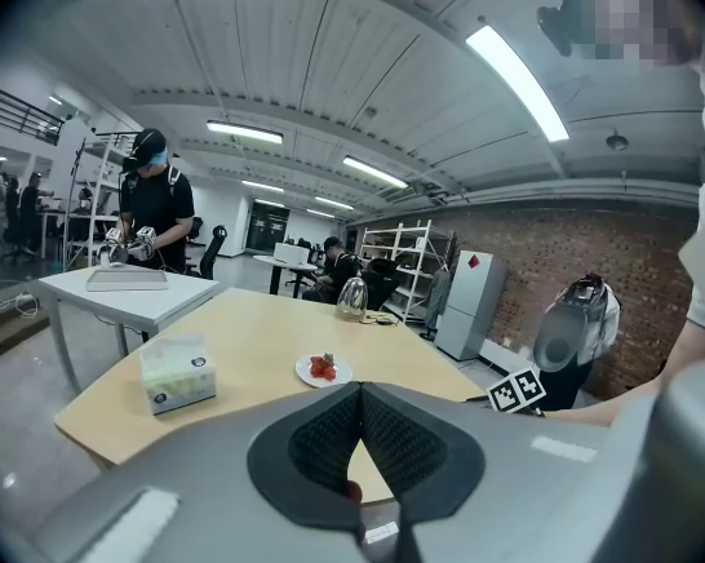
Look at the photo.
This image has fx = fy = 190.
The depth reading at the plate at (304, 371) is 45 cm.
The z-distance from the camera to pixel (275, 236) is 519 cm.
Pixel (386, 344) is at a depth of 76 cm.
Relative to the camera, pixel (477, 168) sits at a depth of 249 cm.
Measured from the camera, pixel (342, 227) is 564 cm away.
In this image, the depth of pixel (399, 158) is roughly 274 cm.
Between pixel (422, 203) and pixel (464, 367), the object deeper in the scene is pixel (422, 203).
